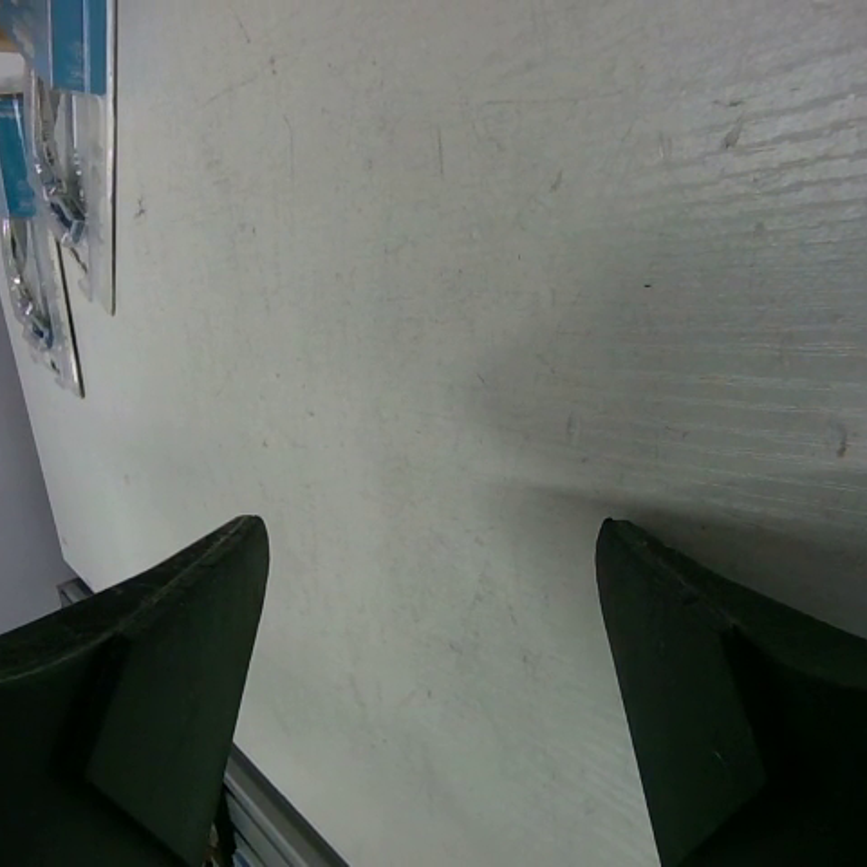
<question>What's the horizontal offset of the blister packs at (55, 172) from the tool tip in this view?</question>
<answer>195 millimetres left, more or less.</answer>
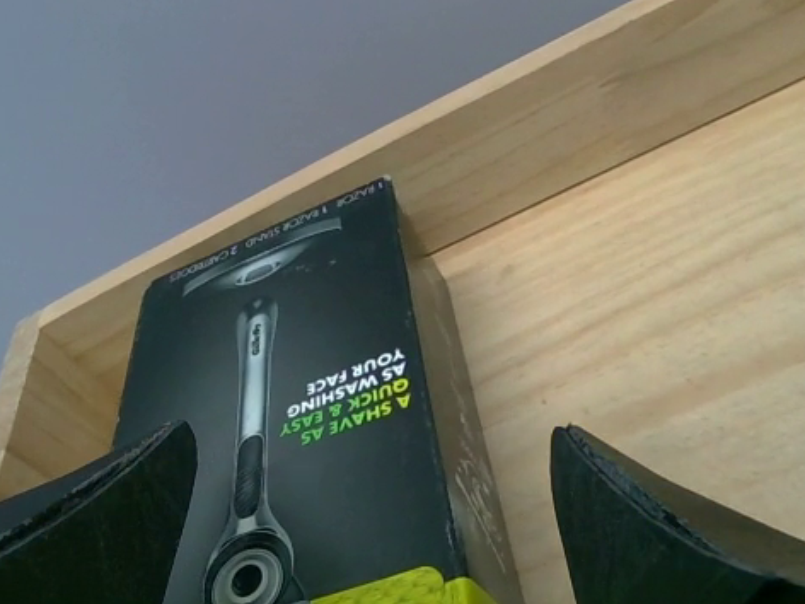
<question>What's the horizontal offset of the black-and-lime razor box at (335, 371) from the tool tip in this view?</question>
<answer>12 millimetres left, more or less.</answer>
